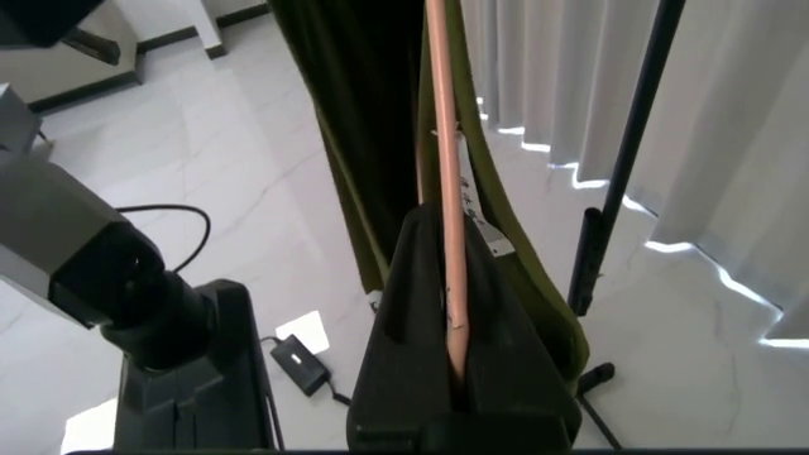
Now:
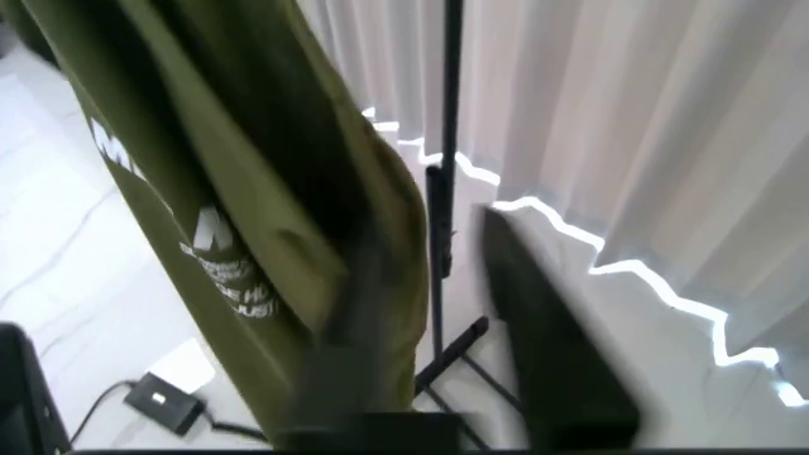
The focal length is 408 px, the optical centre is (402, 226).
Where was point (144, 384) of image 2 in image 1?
[287, 344]
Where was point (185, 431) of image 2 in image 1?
[311, 393]
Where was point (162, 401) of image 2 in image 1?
[298, 362]
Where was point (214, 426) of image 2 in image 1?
[334, 395]
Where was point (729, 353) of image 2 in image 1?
out of view
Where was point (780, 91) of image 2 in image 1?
out of view
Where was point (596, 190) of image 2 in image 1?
[784, 251]
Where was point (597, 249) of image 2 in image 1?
[774, 317]
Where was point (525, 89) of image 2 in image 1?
[709, 126]
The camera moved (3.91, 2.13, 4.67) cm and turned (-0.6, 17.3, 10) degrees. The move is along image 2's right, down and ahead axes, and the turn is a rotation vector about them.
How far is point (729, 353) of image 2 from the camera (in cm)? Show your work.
In image 1: out of view, so can't triangulate
Depth ≈ 109.4 cm
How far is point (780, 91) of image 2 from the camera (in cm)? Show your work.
In image 1: out of view, so can't triangulate
Depth ≈ 77.2 cm
